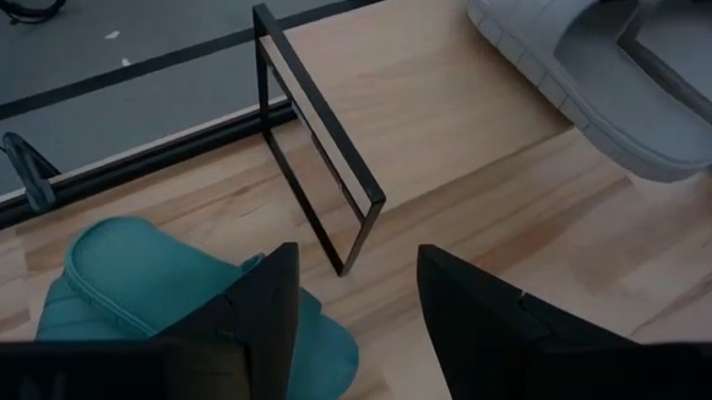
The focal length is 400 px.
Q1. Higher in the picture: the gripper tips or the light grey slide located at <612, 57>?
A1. the light grey slide located at <612, 57>

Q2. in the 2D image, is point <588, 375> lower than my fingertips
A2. yes

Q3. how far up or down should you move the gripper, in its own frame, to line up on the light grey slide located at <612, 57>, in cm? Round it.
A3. 5 up

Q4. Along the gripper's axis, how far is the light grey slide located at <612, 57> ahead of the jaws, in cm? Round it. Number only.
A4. 27

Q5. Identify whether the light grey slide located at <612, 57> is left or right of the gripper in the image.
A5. right

